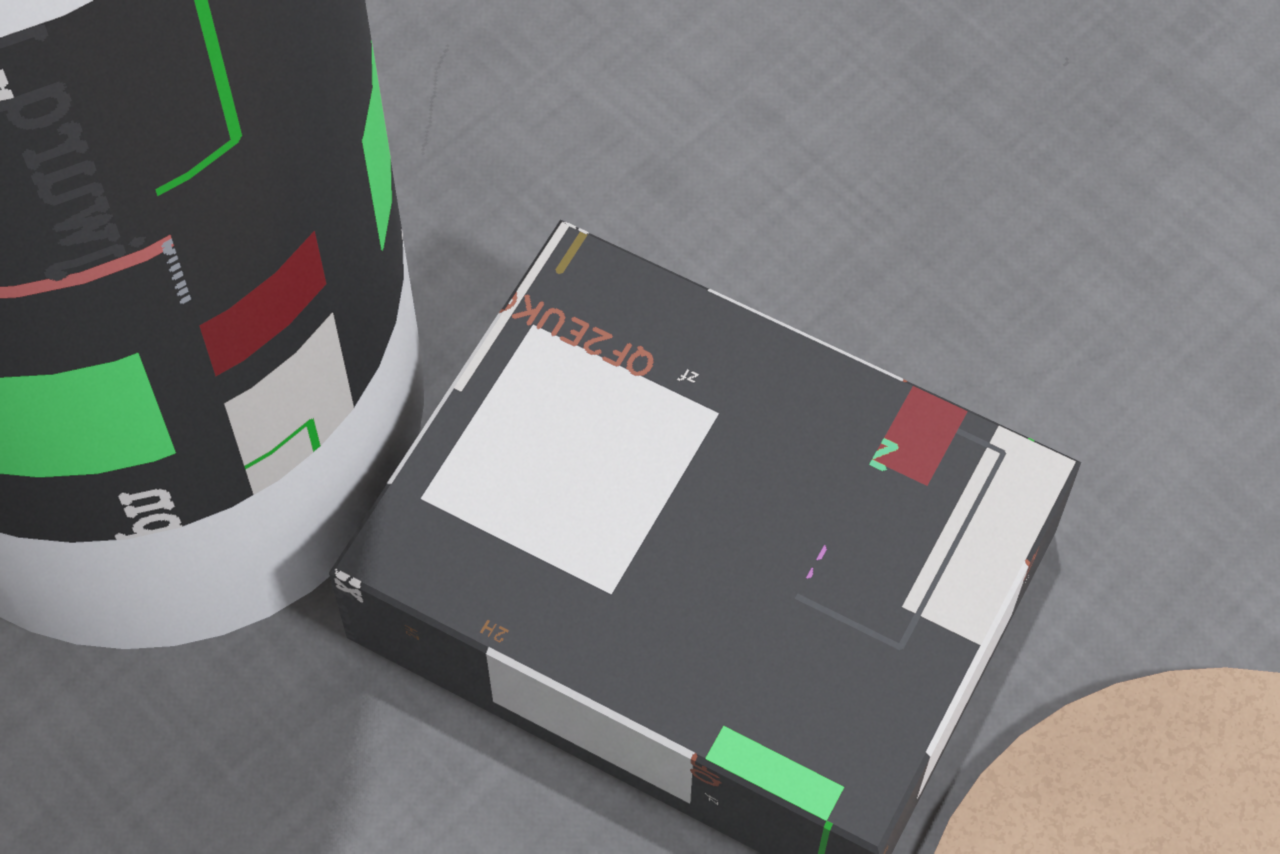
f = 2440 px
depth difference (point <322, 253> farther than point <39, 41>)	0.070 m
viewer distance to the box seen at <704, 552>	0.357 m
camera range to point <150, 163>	0.271 m
